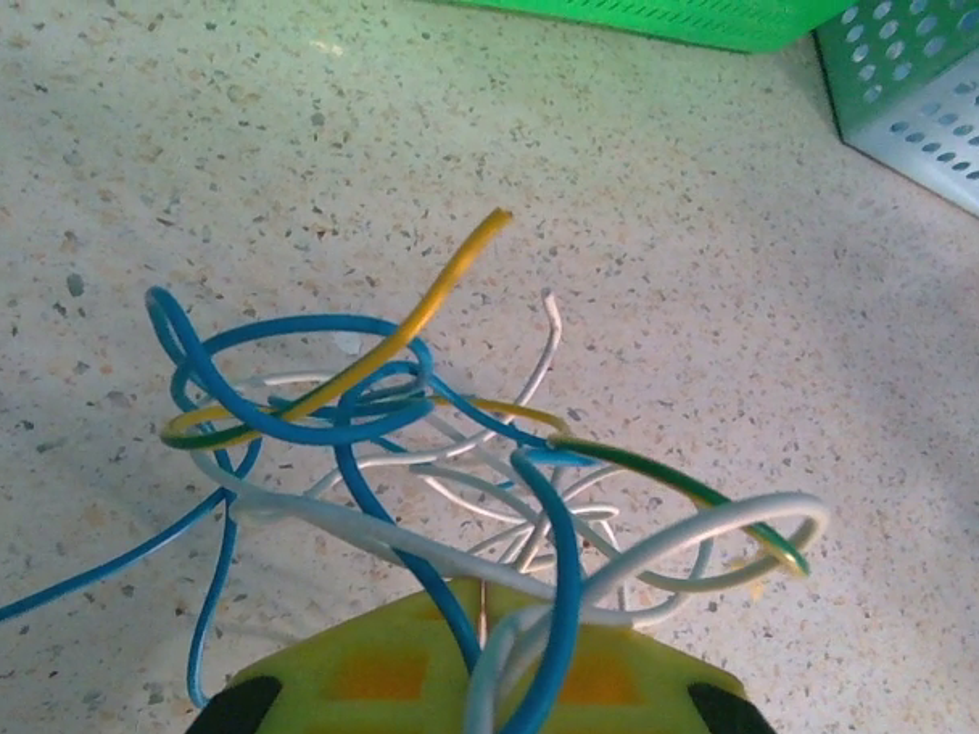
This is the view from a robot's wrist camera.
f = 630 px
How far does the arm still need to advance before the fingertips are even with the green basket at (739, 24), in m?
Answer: 0.263 metres
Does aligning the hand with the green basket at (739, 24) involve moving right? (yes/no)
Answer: Yes
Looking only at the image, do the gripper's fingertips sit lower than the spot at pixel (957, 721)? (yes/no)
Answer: No
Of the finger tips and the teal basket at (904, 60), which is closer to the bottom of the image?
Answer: The finger tips
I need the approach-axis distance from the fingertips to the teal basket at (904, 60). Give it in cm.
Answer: 29.2 centimetres
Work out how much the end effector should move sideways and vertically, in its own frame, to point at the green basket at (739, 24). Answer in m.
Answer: Right: 0.116 metres, up: 0.091 metres
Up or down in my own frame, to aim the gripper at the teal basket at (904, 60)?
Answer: Up
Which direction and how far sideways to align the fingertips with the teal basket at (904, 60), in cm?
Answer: Right: 21.2 centimetres
